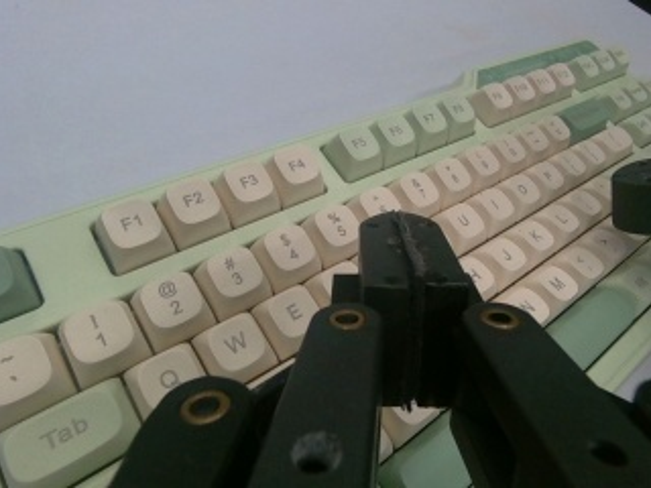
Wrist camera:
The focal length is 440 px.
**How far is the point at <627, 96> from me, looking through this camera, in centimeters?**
23.9

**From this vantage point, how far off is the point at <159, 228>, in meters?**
0.130

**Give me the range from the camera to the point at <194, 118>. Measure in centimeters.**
21.6

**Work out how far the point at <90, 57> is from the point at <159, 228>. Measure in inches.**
5.9

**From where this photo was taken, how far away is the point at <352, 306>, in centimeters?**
7.7

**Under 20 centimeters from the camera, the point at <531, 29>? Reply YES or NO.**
NO

